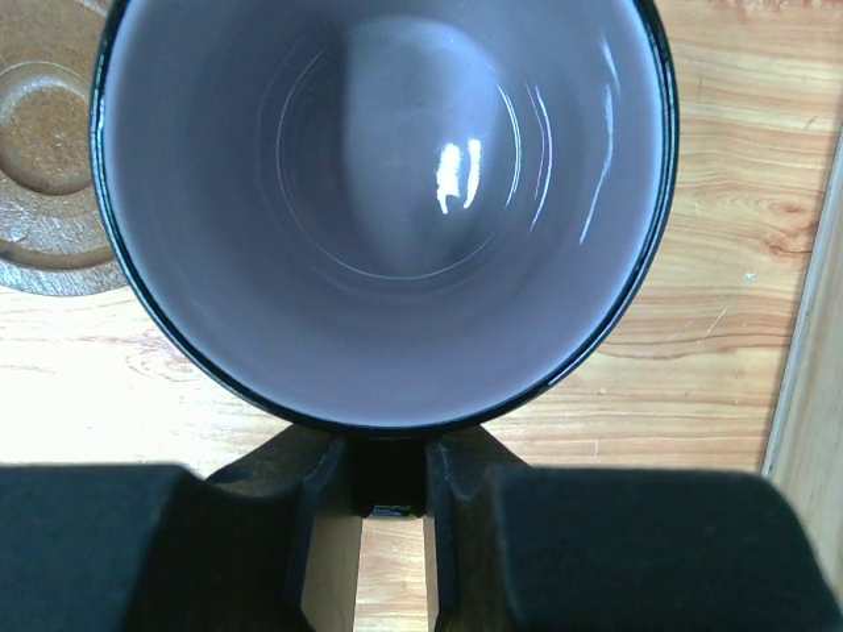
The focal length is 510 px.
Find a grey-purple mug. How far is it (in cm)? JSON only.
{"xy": [385, 211], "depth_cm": 14.2}
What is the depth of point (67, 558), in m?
0.031
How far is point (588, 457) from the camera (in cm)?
20.9
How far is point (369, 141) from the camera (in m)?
0.138
